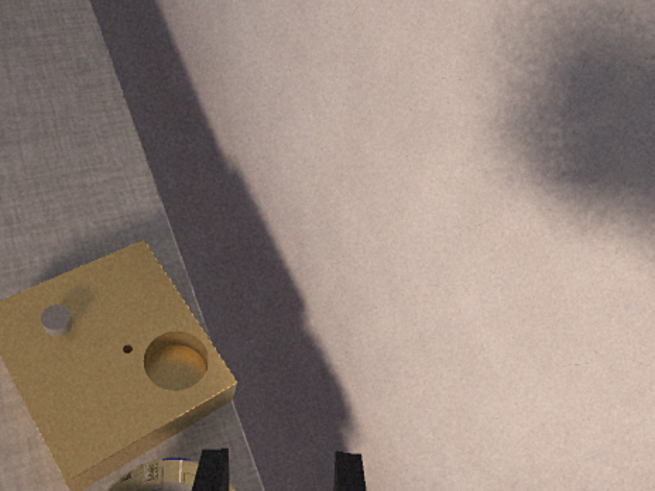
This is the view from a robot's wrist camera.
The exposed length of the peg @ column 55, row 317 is 0.5 inches.
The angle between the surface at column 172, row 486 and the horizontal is 56 deg.
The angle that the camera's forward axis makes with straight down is 36 deg.
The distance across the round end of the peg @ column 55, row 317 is 0.8 inches.
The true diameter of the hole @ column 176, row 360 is 1.8 inches.
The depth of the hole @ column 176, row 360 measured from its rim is 1.0 inches.
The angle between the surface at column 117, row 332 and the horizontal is 0 deg.
